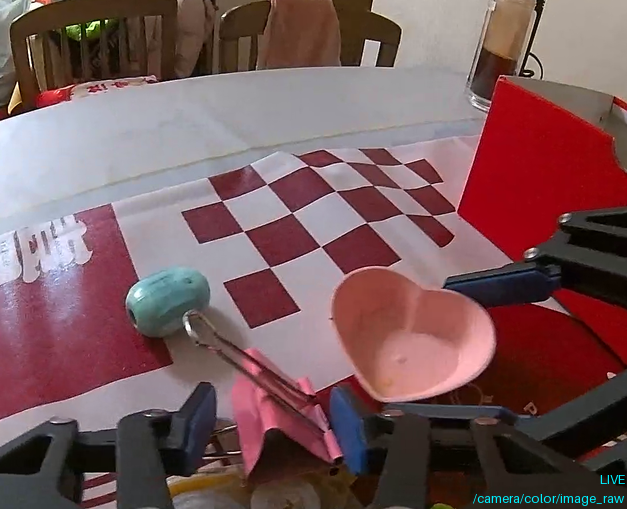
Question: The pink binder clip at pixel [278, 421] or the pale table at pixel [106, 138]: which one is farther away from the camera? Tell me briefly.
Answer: The pale table, it's more distant.

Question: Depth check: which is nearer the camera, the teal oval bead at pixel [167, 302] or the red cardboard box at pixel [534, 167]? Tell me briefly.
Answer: Closer: the teal oval bead

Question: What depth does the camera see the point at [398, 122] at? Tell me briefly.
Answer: Somewhere near 41.9 cm.

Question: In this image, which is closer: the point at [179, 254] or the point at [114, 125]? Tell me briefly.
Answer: The point at [179, 254], by the look of it.

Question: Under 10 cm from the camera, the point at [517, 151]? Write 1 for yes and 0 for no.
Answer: 0

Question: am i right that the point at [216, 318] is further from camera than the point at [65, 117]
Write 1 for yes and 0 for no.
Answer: 0

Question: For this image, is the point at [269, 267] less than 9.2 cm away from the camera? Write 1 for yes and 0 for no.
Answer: 0

